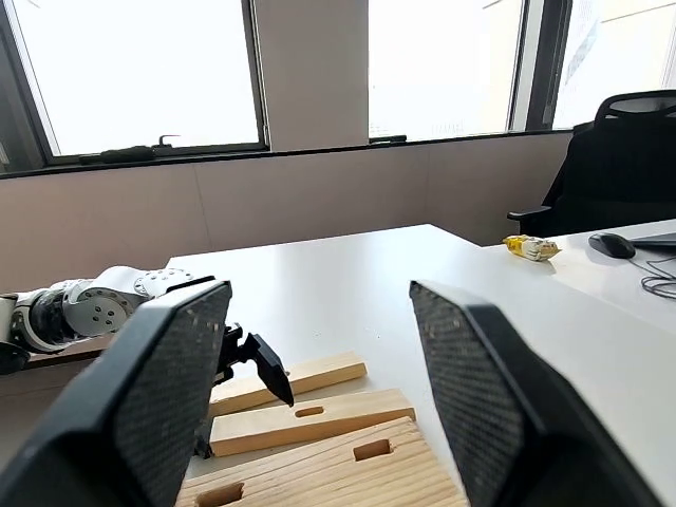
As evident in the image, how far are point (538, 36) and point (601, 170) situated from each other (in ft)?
2.972

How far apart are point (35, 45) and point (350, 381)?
172.1 centimetres

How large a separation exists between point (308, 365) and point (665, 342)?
0.460 m

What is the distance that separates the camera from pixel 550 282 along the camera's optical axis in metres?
0.581

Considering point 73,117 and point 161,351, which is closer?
point 161,351

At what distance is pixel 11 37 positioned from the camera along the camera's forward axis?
1127 millimetres

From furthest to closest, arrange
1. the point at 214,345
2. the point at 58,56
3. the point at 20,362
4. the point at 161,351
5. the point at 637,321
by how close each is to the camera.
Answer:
1. the point at 58,56
2. the point at 637,321
3. the point at 20,362
4. the point at 214,345
5. the point at 161,351

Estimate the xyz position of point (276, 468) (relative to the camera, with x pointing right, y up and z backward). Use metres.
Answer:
(-0.047, -0.168, -0.274)

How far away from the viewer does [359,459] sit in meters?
0.285

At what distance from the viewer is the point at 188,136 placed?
1.429m

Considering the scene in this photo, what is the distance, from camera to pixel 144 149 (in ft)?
4.325

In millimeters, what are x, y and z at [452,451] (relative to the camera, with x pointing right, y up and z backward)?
(30, -45, -79)

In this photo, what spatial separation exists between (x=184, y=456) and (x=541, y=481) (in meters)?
0.072

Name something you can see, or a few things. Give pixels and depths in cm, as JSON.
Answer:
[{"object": "board", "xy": [338, 475], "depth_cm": 26.4}]

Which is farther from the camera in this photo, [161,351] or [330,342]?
[330,342]

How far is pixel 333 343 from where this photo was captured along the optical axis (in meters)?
0.465

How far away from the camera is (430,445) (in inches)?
12.14

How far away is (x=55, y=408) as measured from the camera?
5.2 cm
